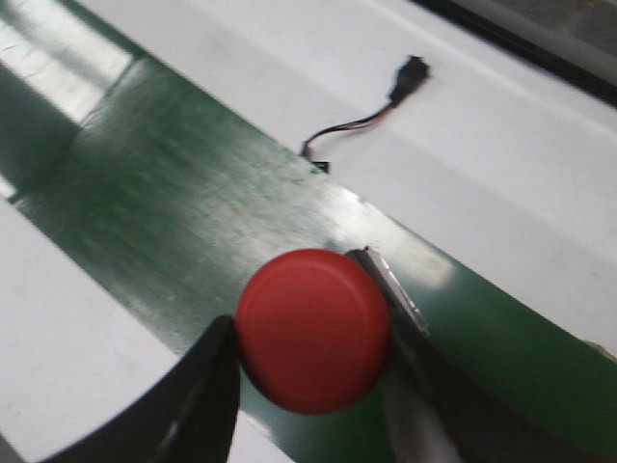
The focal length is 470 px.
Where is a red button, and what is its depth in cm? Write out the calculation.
Pixel: (313, 318)
Edge pixels: (312, 249), (312, 413)
Span in pixels = 413 - 249 = 164 px
Actual span ≈ 3.7 cm
Depth = focal length × actual span / span in pixels = 470 × 3.7 / 164 = 10.6 cm
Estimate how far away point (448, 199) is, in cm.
35.9
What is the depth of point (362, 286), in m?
0.108
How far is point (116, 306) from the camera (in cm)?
38.7
